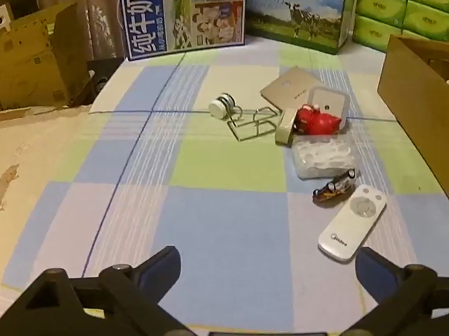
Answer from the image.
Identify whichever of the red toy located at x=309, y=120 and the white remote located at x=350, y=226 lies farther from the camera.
The red toy.
